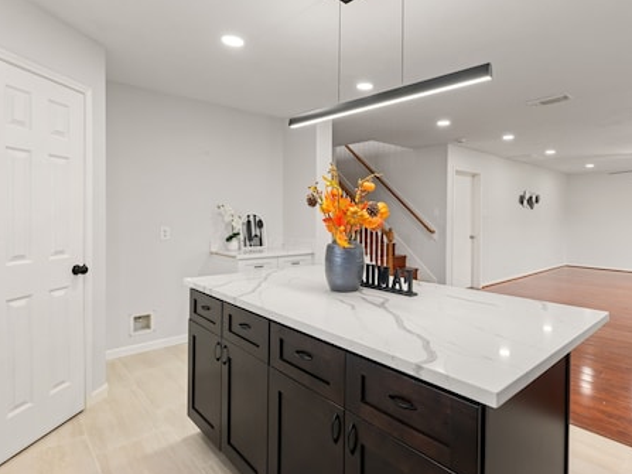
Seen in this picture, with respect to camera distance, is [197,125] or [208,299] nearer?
[208,299]

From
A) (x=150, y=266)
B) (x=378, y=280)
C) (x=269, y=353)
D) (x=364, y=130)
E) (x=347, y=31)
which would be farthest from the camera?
(x=364, y=130)

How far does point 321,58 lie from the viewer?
9.42 ft

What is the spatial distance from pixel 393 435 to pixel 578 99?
3.86 meters

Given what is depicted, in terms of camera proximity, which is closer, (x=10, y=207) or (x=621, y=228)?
(x=10, y=207)

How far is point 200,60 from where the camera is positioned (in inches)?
121

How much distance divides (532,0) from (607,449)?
2593mm

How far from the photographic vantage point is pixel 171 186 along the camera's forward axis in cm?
406

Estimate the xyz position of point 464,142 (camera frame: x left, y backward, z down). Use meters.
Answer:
(-2.42, -5.86, -1.55)

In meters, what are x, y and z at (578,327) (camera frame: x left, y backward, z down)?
(-0.97, -1.30, 0.33)

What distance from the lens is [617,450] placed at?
2055 millimetres

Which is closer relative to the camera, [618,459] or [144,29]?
[618,459]

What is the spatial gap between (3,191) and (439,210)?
5.50m

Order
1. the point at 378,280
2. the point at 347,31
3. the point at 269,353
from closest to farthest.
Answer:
the point at 269,353 < the point at 378,280 < the point at 347,31

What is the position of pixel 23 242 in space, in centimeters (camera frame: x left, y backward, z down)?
(162, -242, 2)

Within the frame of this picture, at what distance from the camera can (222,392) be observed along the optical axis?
210 cm

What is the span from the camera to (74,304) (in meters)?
2.77

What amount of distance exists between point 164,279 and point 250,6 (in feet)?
9.09

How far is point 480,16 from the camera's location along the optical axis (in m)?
2.11

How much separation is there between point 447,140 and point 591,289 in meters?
3.95

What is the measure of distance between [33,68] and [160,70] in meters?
1.06

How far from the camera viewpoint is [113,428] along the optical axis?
2669 millimetres

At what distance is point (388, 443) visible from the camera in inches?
45.3
